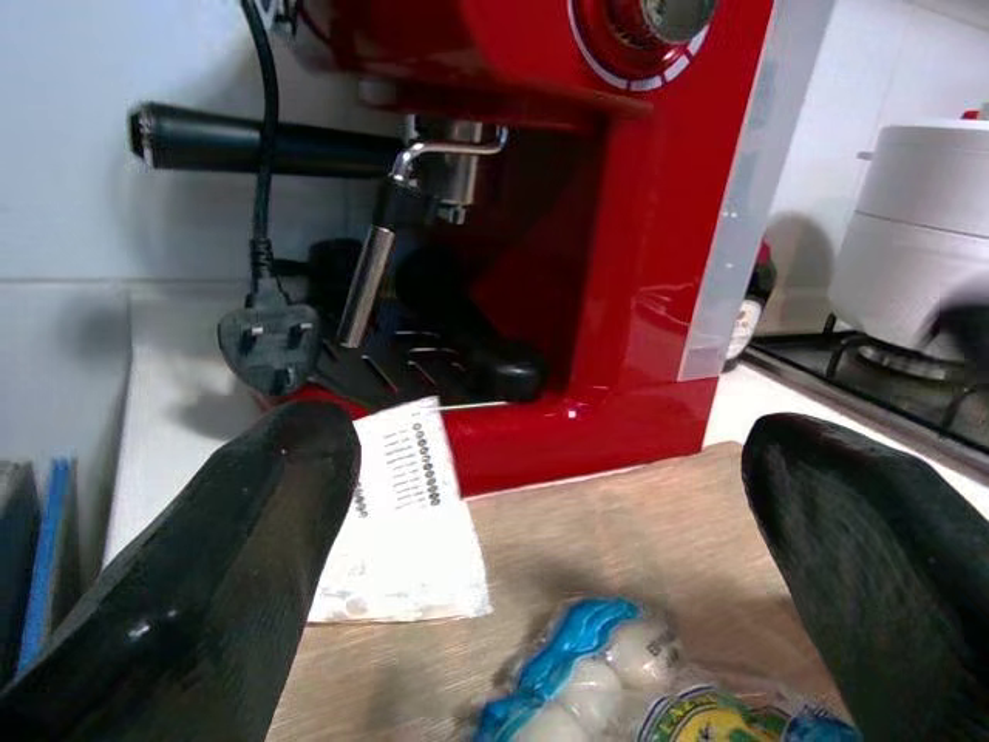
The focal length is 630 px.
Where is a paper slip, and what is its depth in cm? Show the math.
Pixel: (404, 563)
Edges: (385, 410), (400, 620)
Size in the image = √((400 - 385)² + (620 - 410)²) = 211 px
Real size ≈ 9.0 cm
Distance from the camera = focal length × real size / size in the image = 630 × 9.0 / 211 = 26.9 cm
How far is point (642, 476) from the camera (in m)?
0.355
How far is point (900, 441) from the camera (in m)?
0.457
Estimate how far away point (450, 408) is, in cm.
31.5
